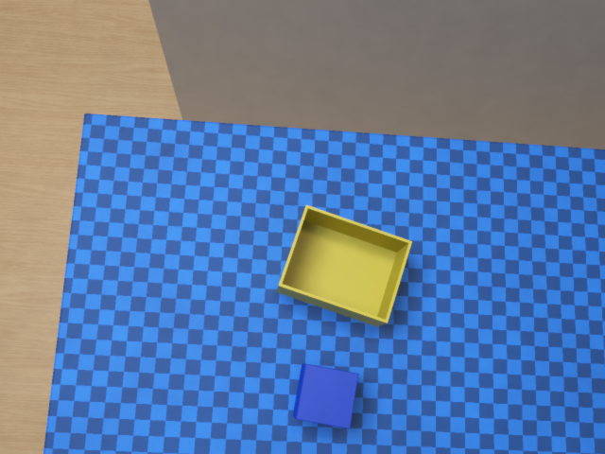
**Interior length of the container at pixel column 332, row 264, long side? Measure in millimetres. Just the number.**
87

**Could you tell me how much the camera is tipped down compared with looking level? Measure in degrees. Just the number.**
77

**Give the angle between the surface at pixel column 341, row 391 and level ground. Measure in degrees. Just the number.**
0

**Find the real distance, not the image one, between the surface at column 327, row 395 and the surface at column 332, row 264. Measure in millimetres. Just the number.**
117

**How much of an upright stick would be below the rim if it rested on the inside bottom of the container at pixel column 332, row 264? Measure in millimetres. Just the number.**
46

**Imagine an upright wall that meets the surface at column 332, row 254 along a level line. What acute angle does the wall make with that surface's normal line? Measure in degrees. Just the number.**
0

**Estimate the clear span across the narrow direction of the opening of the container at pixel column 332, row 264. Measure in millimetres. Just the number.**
66

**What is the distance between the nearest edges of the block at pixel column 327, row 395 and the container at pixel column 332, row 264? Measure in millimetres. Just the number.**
44

